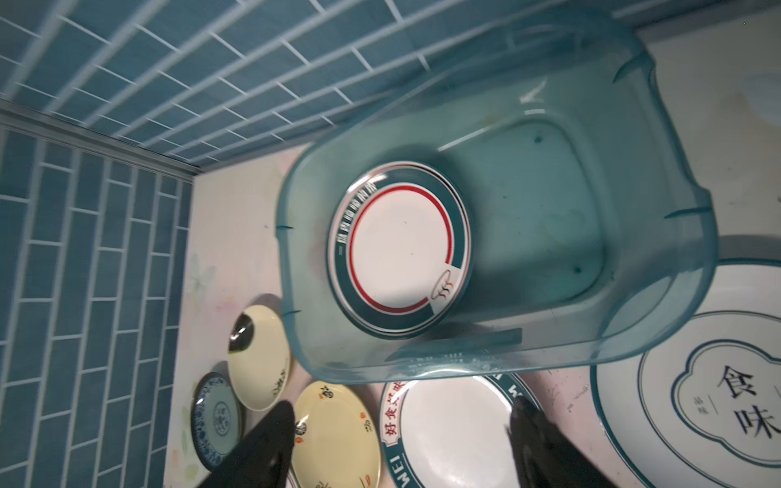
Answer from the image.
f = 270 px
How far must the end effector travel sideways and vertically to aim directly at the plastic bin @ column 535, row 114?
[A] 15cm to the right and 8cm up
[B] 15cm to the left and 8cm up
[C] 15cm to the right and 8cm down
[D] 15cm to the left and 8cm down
A
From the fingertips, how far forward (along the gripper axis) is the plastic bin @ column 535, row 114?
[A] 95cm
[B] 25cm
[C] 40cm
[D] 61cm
B
